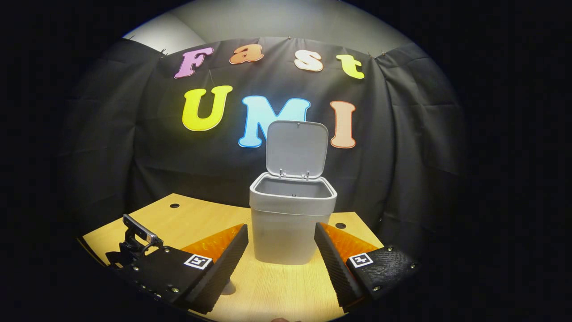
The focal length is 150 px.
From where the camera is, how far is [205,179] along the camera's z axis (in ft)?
2.23

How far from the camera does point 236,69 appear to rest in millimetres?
596

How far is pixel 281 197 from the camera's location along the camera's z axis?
27.4 cm

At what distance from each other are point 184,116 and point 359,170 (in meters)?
1.05

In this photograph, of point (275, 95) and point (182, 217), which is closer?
point (182, 217)

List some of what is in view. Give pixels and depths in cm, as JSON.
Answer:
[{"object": "lid-up grey plastic bin", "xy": [291, 219], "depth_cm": 28.5}]

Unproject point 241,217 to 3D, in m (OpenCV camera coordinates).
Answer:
(-0.191, 0.272, 0.583)

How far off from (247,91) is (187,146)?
1.498 feet

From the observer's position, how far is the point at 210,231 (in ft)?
1.45

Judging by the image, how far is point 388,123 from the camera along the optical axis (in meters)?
0.68

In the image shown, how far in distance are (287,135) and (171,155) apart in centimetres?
68.7

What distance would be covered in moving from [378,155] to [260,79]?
833mm

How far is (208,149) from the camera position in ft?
2.15

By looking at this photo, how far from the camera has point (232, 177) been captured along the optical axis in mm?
695

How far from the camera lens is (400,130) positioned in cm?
62.4

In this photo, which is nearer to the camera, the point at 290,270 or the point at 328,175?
the point at 290,270

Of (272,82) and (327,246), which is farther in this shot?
(272,82)

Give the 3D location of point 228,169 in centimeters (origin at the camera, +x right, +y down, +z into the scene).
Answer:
(-28.1, 3.0, 68.5)
